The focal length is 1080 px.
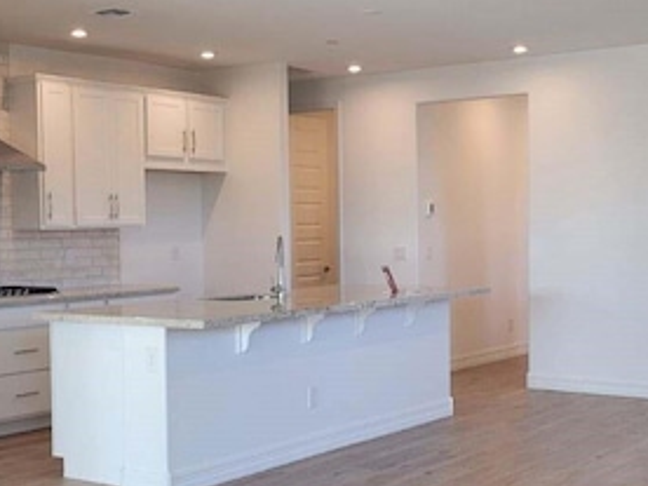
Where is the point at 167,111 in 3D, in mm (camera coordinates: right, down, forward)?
(-1222, -1021, 8492)

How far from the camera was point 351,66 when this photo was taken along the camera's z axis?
363 inches

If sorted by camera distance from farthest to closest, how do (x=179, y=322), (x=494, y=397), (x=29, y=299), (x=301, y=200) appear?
(x=301, y=200)
(x=494, y=397)
(x=29, y=299)
(x=179, y=322)

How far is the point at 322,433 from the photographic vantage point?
6.44 m

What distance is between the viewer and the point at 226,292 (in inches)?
360

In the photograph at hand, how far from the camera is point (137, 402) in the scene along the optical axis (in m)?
5.53

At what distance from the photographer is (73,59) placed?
8286 mm

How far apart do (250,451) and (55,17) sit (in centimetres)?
299

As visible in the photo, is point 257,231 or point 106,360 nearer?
point 106,360

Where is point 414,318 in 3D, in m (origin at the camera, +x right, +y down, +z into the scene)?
(0.61, 0.51, 7.30)

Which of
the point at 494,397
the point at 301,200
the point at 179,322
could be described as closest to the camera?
the point at 179,322

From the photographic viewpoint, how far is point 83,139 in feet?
25.6

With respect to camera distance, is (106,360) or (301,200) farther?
(301,200)

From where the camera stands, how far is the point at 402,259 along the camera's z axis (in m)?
9.49

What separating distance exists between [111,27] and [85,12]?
519mm

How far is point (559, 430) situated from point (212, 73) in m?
4.23

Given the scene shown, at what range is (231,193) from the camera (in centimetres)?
912

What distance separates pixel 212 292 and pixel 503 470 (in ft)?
13.0

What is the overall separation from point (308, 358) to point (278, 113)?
3089mm

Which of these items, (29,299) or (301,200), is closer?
(29,299)

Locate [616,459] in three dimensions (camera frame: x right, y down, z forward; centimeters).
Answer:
(168, 124, 623)

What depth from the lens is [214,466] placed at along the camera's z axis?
18.6ft

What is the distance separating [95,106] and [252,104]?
5.07 ft
